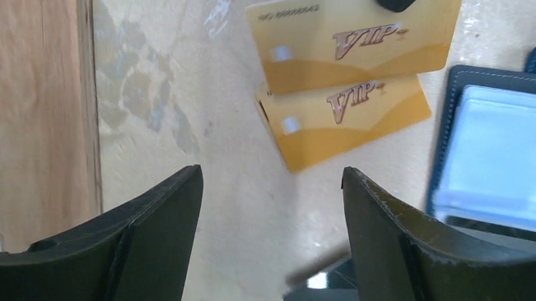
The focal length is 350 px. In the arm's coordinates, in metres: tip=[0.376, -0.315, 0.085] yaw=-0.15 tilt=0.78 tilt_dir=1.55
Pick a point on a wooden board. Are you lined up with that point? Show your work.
Wooden board: at (10, 81)
Spot straight below the gripper: (286, 152)
Error right in the picture ~ -0.169 m
Error up in the picture ~ 0.040 m
Picture right, in the arm's axes = (cos(yaw), sin(yaw)) = (cos(-0.15), sin(-0.15)) = (0.989, -0.149)
Picture up, in the arm's axes = (-sin(yaw), cos(yaw)) = (0.149, 0.989)
Move = error right * picture right + error up * picture up = -0.169 * (0.989, -0.149) + 0.040 * (0.149, 0.989) = (-0.161, 0.065) m
Target = tip + move = (0.376, -0.315) + (-0.161, 0.065) = (0.215, -0.250) m
Length of the move = sqrt((-0.161)**2 + 0.065**2) = 0.174 m
Lined up (within 0.02 m)? 0.174 >= 0.02, so no
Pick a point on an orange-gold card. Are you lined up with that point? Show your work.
Orange-gold card: at (355, 39)
Spot straight below the gripper: (286, 152)
Error right in the picture ~ 0.035 m
Error up in the picture ~ 0.058 m
Picture right, in the arm's axes = (cos(yaw), sin(yaw)) = (cos(-0.15), sin(-0.15)) = (0.989, -0.149)
Picture up, in the arm's axes = (-sin(yaw), cos(yaw)) = (0.149, 0.989)
Move = error right * picture right + error up * picture up = 0.035 * (0.989, -0.149) + 0.058 * (0.149, 0.989) = (0.043, 0.052) m
Target = tip + move = (0.376, -0.315) + (0.043, 0.052) = (0.419, -0.263) m
Length of the move = sqrt(0.043**2 + 0.052**2) = 0.067 m
Lined up (within 0.02 m)? 0.067 >= 0.02, so no
